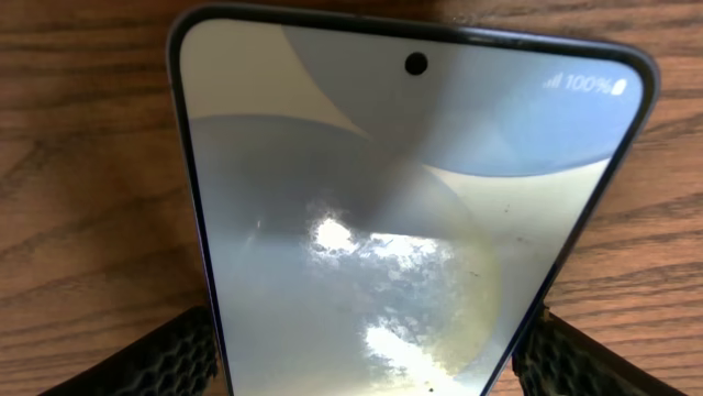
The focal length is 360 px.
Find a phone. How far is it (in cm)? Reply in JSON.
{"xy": [406, 147], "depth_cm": 6.1}
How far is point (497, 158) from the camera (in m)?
0.062
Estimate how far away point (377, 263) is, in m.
0.076
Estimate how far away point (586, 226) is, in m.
0.072
